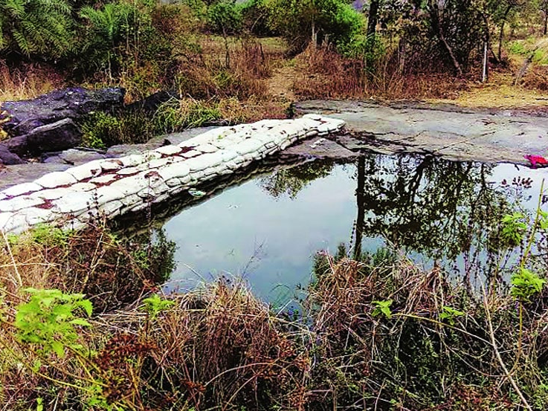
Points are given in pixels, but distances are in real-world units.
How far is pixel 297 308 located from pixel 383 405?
999 mm

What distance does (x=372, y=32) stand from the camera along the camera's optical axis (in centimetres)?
899

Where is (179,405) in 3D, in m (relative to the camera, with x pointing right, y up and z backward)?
(-0.38, -0.81, -2.08)

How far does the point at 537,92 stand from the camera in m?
8.50

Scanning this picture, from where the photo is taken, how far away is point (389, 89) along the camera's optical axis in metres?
8.48

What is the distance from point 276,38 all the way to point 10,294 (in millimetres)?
12164

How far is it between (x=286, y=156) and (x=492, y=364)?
4108 millimetres

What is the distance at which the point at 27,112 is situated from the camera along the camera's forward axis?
6.35m

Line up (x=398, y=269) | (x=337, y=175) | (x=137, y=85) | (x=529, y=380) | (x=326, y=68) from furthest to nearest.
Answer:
1. (x=326, y=68)
2. (x=137, y=85)
3. (x=337, y=175)
4. (x=398, y=269)
5. (x=529, y=380)

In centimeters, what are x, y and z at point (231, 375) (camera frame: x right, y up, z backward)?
(-19, -76, -230)

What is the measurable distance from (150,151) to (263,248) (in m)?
2.26

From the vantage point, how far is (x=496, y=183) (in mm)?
5106

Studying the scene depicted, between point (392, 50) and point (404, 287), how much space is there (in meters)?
7.31

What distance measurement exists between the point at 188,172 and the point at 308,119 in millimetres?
2422

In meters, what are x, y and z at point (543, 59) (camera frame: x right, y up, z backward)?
(5.32, 2.88, -10.20)

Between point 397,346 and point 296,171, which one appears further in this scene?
point 296,171

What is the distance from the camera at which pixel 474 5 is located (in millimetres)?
8403

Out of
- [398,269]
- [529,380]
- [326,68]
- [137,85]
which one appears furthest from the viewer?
[326,68]

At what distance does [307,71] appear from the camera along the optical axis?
962cm

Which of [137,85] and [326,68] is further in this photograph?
[326,68]

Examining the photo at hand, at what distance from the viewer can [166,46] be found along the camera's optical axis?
8185 mm

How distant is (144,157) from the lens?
5259 mm
